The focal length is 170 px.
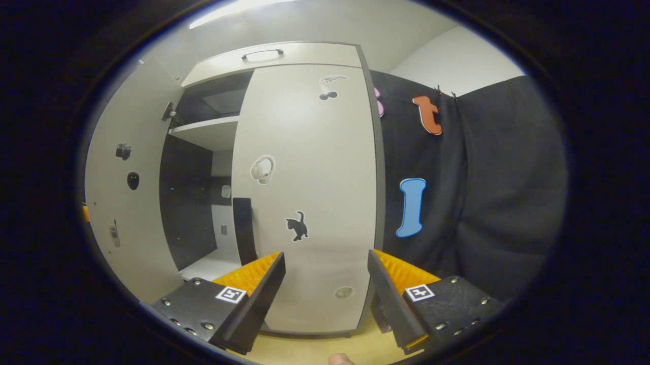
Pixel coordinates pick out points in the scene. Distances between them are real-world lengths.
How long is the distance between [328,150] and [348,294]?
32.6 cm

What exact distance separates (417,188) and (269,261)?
0.70 m

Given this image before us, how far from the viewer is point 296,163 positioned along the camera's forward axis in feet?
0.84

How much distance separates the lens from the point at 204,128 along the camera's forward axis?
0.30m

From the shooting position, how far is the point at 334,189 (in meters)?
0.26

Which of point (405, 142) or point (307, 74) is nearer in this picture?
point (307, 74)

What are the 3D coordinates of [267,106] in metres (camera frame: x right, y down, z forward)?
(-0.107, -0.168, 0.256)

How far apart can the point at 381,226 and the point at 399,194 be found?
42.8cm

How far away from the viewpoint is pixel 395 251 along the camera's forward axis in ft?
2.13

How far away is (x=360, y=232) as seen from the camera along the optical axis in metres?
0.27

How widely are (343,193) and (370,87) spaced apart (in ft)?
0.88

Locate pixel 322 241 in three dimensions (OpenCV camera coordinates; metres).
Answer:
(-0.006, 0.106, 0.259)

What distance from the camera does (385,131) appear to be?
2.055 feet

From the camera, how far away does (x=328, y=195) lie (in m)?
0.26

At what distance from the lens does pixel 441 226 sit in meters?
0.65

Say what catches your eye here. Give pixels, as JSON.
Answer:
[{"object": "ceiling light", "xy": [238, 9]}]

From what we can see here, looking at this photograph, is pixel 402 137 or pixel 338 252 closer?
pixel 338 252
